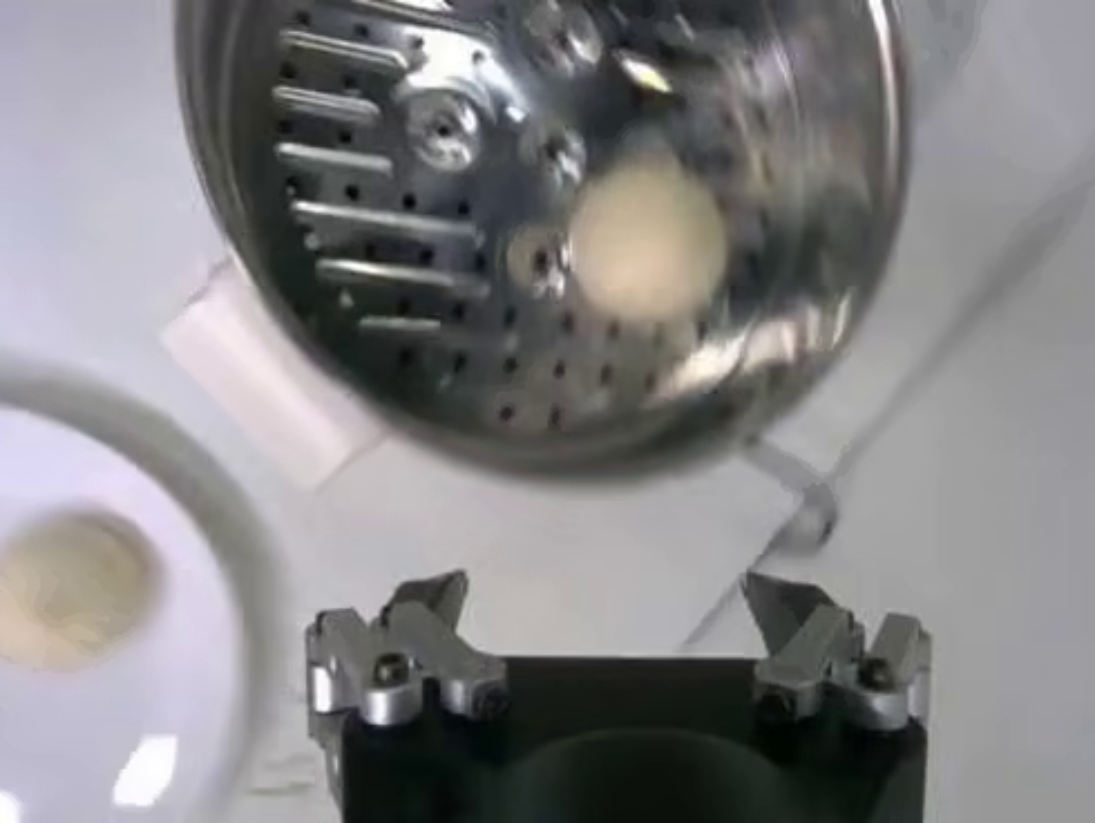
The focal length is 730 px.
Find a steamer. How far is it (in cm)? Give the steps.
Position in the image: (410, 247)
Edges: (226, 239), (894, 239)
Size in the image = 894 - 226 = 668 px
True size ≈ 27.6 cm
Depth = focal length × true size / size in the image = 730 × 27.6 / 668 = 30.2 cm
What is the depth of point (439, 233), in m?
0.34
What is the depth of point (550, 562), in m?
0.52
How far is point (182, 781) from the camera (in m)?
0.44
